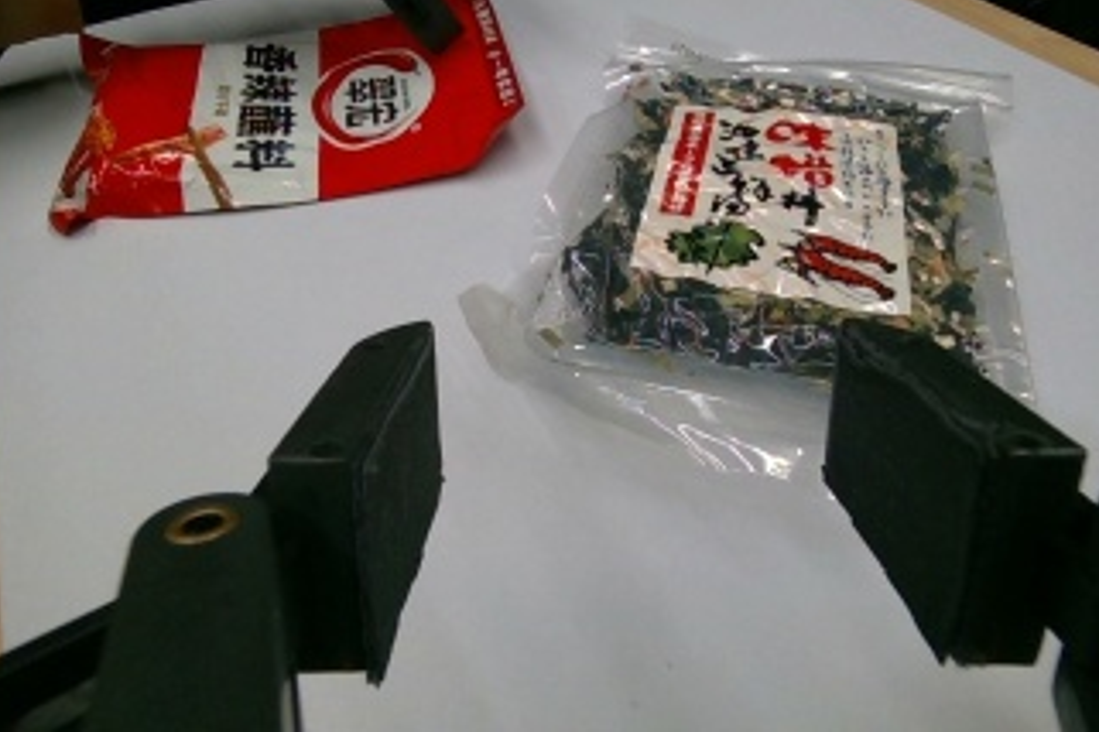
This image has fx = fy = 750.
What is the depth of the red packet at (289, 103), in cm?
34.1
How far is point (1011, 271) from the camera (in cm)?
27.0
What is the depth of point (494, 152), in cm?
35.2
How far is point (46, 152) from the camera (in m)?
0.36
